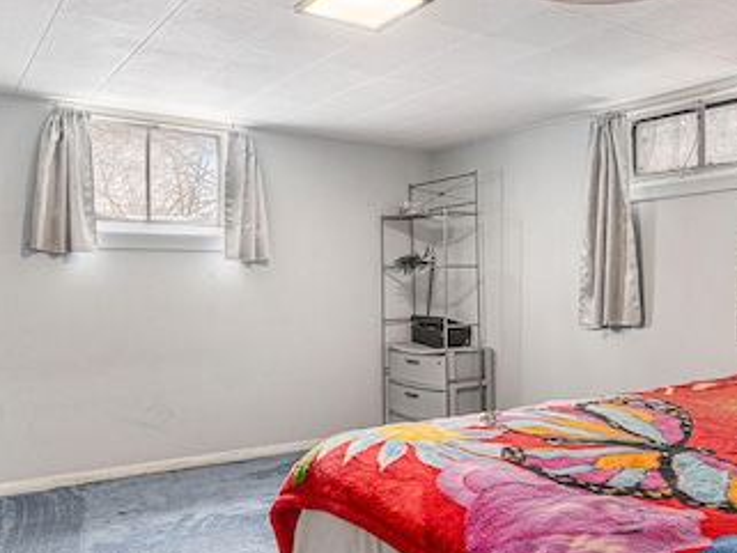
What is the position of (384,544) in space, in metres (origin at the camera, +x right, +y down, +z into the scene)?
(0.04, 0.63, 1.59)

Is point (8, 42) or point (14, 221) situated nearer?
point (8, 42)

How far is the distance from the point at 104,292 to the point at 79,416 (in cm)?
76

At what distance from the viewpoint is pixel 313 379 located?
197 inches

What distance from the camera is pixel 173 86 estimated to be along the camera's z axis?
376cm

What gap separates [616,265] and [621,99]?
3.20ft

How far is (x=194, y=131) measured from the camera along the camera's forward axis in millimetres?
4626

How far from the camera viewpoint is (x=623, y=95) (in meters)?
3.92

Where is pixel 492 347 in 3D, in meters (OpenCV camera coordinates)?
(0.92, 0.53, 5.03)

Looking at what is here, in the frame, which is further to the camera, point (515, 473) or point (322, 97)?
point (322, 97)

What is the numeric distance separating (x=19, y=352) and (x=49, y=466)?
70cm

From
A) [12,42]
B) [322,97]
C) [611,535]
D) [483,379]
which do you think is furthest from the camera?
[483,379]

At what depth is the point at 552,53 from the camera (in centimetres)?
320

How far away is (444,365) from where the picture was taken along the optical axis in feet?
15.6

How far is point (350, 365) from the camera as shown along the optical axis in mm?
5171

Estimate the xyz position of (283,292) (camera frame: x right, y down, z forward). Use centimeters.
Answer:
(-60, 12, 489)

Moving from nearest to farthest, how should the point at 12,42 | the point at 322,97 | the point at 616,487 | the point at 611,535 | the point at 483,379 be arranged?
the point at 611,535 → the point at 616,487 → the point at 12,42 → the point at 322,97 → the point at 483,379

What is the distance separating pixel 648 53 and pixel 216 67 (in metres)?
2.08

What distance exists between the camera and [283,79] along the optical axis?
361 cm

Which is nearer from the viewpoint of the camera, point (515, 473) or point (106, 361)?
point (515, 473)

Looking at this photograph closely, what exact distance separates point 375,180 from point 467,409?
187cm

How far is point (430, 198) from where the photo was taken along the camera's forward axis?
5.52 metres

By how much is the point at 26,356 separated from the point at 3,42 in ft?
5.90
